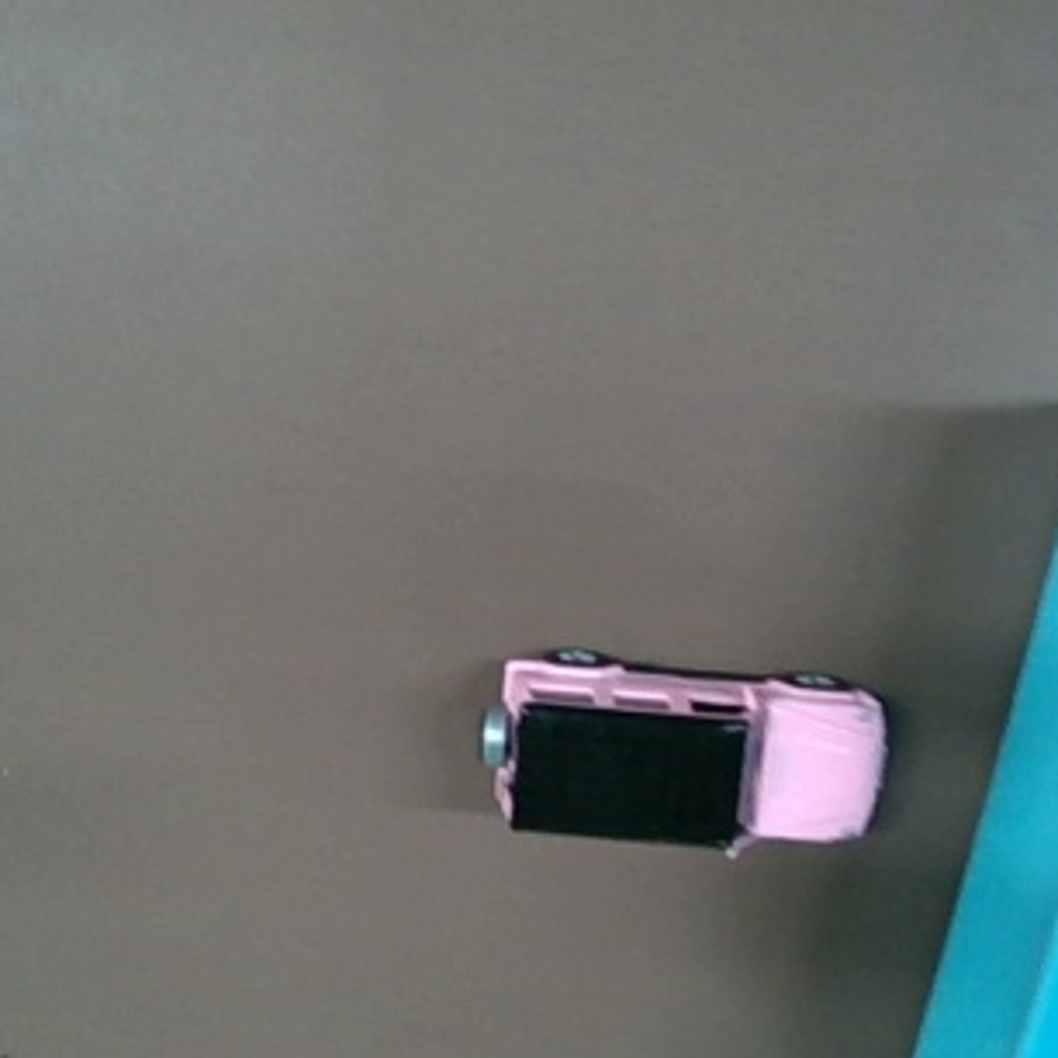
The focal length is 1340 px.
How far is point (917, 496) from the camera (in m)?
0.410
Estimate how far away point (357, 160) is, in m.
0.397
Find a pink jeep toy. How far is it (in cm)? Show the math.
Pixel: (606, 748)
Edge pixels: (482, 731), (881, 771)
Size in the image = sqrt((881 - 482)^2 + (771 - 731)^2) = 401 px
Actual size: about 12.0 cm
Distance = focal length * actual size / size in the image = 1340 * 12.0 / 401 = 40.1 cm
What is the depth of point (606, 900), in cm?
43.8
